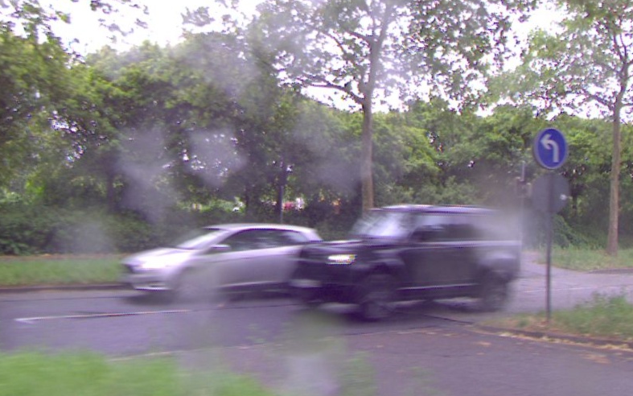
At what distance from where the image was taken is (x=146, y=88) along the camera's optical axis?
84.5 feet

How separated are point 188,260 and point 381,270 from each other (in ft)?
12.9

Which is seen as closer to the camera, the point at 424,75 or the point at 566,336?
the point at 566,336

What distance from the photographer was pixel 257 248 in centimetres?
1611

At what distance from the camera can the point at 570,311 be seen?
1181 cm

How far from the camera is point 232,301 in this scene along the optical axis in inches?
559

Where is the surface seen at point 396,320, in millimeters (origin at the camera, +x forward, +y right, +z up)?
(12205, 1208, -1822)

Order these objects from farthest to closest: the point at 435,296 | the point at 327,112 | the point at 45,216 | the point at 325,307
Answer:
the point at 327,112, the point at 45,216, the point at 435,296, the point at 325,307

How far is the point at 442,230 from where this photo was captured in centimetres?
1437

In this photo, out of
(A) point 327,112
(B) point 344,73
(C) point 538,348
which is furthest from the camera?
(A) point 327,112

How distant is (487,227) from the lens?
40.8 feet

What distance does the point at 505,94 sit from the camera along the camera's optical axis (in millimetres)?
33442

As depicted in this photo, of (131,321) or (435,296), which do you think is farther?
(435,296)

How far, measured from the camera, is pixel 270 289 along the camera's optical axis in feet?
53.6

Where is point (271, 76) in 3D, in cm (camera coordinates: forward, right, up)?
(2453, -141, 358)

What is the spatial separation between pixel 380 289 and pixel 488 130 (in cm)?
1929

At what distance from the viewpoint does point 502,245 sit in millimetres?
12314

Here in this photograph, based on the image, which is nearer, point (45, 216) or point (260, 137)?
point (45, 216)

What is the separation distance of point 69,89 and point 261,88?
19.7 feet

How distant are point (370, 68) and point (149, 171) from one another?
31.7ft

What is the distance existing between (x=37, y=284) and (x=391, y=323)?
26.0 feet

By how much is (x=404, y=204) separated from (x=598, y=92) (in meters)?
8.19

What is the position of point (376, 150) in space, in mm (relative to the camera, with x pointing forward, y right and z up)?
(31194, 2313, 1793)
